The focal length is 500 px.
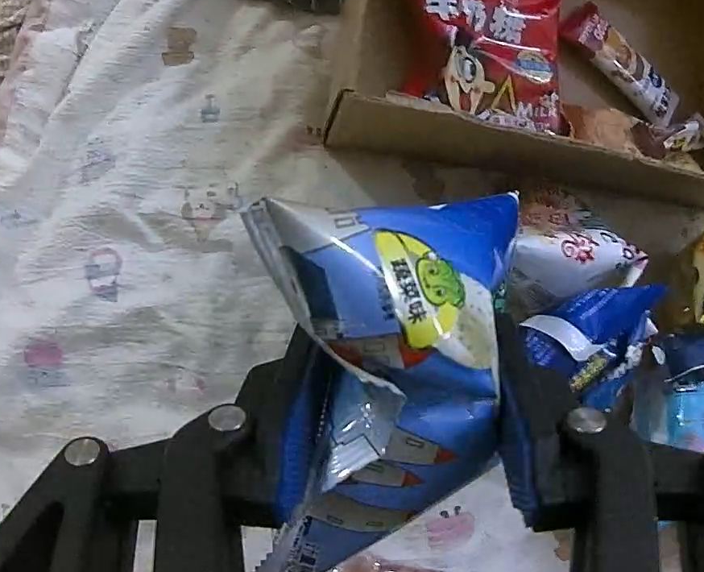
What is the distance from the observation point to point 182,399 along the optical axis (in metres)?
0.214

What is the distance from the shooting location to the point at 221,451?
3.00 inches

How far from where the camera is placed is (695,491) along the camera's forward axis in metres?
0.063

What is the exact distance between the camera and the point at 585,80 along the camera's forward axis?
26.9cm

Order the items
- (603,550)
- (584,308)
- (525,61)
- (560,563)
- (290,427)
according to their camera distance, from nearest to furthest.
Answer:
(603,550) < (290,427) < (584,308) < (560,563) < (525,61)

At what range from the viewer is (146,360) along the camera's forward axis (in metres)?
0.214

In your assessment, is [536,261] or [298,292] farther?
[536,261]

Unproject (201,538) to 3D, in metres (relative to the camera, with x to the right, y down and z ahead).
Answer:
(-0.021, 0.035, 0.060)

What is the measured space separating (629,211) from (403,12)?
182mm

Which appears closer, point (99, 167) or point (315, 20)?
point (99, 167)

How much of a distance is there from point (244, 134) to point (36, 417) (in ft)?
0.583

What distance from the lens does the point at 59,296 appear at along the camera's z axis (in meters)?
0.213

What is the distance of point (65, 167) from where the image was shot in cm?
22.6

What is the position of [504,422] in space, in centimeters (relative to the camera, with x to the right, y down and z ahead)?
(2.9, 2.7, 9.1)

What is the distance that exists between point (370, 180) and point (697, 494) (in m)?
0.208

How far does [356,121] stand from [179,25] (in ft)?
0.485

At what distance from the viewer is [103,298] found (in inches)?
8.52

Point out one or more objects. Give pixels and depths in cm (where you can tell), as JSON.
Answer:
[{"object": "blue chip bag", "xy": [402, 329], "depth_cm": 8.9}, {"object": "cardboard box", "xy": [563, 159]}, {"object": "red snack bag", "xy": [482, 39], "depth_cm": 24.4}, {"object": "bed", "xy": [120, 103], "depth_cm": 23.6}]
